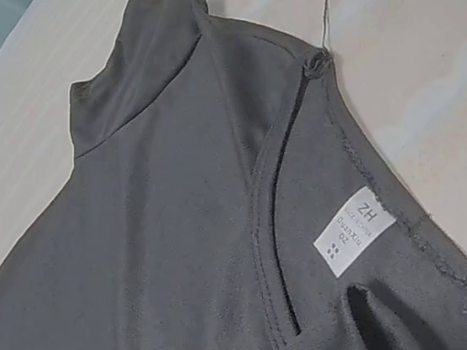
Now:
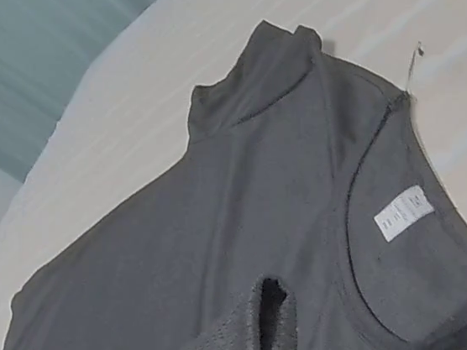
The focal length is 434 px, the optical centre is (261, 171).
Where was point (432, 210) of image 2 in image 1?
[394, 222]
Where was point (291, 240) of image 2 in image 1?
[211, 280]
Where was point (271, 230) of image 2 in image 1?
[181, 269]
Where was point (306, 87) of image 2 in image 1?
[196, 64]
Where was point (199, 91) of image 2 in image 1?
[78, 90]
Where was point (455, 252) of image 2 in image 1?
[444, 287]
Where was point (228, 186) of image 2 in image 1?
[123, 211]
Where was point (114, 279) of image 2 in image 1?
[25, 342]
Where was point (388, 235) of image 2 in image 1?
[336, 267]
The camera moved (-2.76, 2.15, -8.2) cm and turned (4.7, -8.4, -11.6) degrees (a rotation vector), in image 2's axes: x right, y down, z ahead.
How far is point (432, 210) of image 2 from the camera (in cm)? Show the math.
In image 1: (394, 222)
Lens distortion: too large to triangulate
Depth by eye ≈ 22.8 cm
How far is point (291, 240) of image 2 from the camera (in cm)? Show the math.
In image 1: (211, 280)
Lens distortion: small
Without the rotation = (211, 280) rotated by (-4.7, 8.4, 11.6) degrees = (249, 311)
Disparity in y = 311 - 240 = 71 px
Pixels from centre = 311 - 171 = 140 px
Depth = (focal length · move down - pixels from centre · move ahead) / disparity = (434 · 2.15 - 140 · (-8.2)) / 71 = (933.1 - (-1148)) / 71 = 2081.1 / 71 = 29.3 cm
